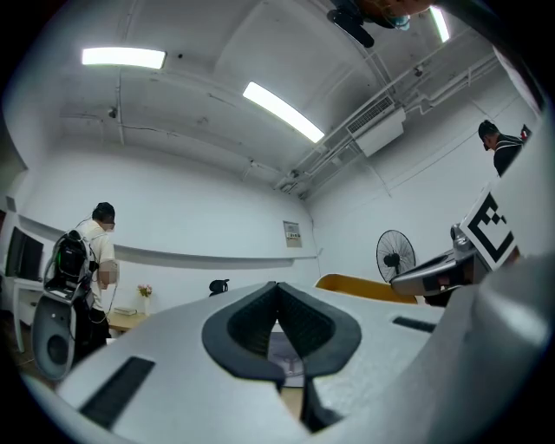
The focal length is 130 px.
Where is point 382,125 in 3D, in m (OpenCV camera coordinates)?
(1.737, -1.549, 1.488)

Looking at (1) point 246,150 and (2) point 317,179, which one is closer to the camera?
(1) point 246,150

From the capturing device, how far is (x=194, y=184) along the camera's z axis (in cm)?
188.9

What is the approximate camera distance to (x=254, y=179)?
2753 mm

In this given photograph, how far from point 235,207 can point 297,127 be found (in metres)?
1.58

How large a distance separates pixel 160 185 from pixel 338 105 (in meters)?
3.13

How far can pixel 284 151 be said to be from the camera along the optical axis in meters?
2.45

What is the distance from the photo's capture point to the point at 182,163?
187.9 cm

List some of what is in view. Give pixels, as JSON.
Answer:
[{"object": "container", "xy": [360, 287]}]

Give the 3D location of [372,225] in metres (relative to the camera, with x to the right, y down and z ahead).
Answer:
(1.786, 0.103, 2.104)

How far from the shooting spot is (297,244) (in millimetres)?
2715

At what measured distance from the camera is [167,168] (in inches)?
66.28

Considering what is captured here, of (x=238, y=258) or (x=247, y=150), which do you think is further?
(x=247, y=150)

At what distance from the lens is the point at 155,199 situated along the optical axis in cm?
143.7

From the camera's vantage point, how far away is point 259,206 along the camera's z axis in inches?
99.15

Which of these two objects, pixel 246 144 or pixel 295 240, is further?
pixel 295 240

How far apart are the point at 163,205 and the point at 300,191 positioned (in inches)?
115.41

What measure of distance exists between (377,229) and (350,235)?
1.775 ft
